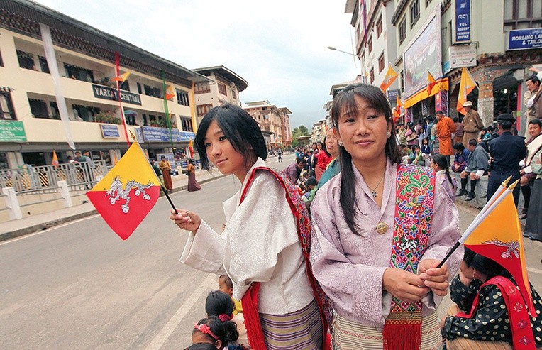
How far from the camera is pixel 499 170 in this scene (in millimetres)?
3879

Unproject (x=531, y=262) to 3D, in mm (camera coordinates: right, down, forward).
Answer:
(2881, 964, 2957)

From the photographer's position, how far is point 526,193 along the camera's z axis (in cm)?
415

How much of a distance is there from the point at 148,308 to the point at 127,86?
2147 centimetres

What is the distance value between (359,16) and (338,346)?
34.0 m

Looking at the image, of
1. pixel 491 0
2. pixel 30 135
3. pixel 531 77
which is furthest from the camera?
pixel 30 135

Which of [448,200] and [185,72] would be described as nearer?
[448,200]

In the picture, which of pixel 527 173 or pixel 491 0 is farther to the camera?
pixel 491 0

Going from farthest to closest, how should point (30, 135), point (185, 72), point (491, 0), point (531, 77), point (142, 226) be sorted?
1. point (185, 72)
2. point (30, 135)
3. point (491, 0)
4. point (142, 226)
5. point (531, 77)

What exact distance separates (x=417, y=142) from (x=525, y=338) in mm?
12015

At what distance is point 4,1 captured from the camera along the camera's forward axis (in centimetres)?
1125

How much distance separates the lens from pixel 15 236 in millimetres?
6297

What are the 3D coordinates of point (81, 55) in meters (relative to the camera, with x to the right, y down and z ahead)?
(-11.30, -7.14, 15.94)

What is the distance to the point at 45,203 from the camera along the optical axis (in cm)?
873

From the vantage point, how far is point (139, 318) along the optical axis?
2604 millimetres

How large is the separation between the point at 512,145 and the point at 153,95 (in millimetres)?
24671

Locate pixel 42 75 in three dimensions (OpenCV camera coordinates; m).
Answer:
(-11.77, -5.13, 13.81)

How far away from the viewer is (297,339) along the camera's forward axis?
1128 millimetres

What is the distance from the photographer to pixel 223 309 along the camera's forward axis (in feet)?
6.65

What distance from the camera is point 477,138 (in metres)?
7.06

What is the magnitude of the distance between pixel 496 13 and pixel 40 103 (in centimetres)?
2079

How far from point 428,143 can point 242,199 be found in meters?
10.4
